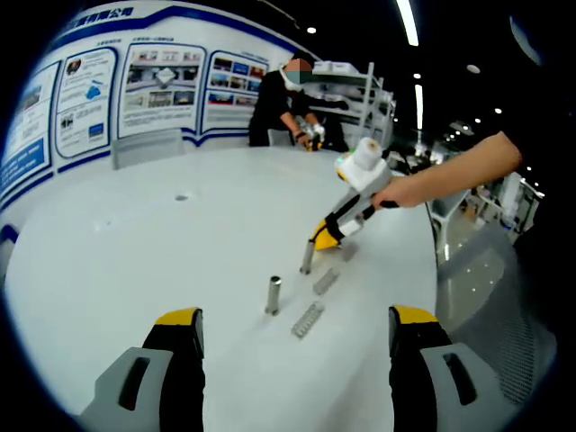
From where the picture was taken, pixel 320,130 is about 1.42 m away.
From where the picture was taken, pixel 347,129 is about 2.28 m away.
From where the picture was taken, pixel 235,267 is about 0.27 m away.
From where the picture was taken, pixel 382,91 is about 2.47 m away.
From where the picture was taken, pixel 256,281 is about 0.26 m away.
From where the picture was taken, pixel 296,236 is about 0.37 m away.
Looking through the camera, pixel 258,382 is about 0.13 m away.
